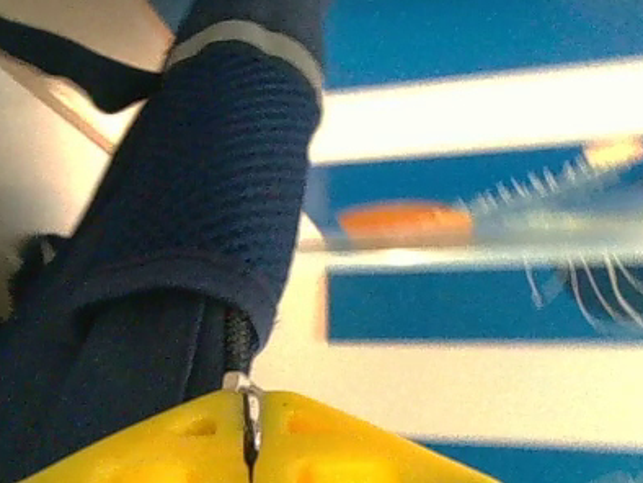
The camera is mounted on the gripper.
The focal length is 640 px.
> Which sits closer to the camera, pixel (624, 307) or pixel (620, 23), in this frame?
pixel (620, 23)
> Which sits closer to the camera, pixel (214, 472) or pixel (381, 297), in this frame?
pixel (214, 472)
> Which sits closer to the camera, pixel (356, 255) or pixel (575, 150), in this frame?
pixel (575, 150)
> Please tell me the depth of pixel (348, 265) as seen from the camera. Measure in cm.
88
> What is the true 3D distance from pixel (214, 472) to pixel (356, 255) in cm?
80
